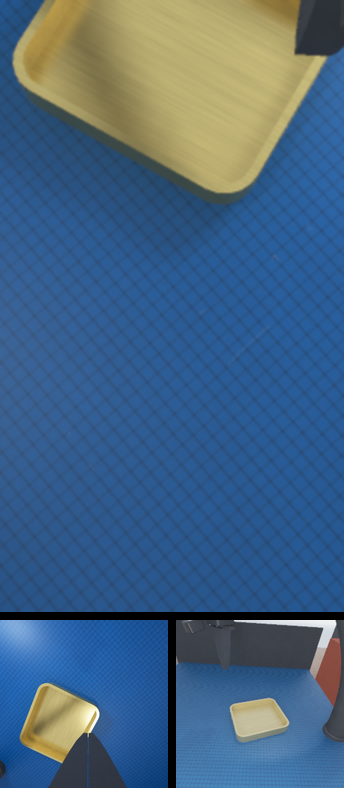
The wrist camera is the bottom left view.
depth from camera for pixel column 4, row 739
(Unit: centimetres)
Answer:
37.5
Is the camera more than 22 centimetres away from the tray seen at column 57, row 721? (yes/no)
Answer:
yes
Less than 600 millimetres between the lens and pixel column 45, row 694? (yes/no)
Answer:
yes
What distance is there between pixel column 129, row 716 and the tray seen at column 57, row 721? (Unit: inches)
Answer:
8.5
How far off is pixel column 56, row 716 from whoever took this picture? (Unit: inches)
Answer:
13.4
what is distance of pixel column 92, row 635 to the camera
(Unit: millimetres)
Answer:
289
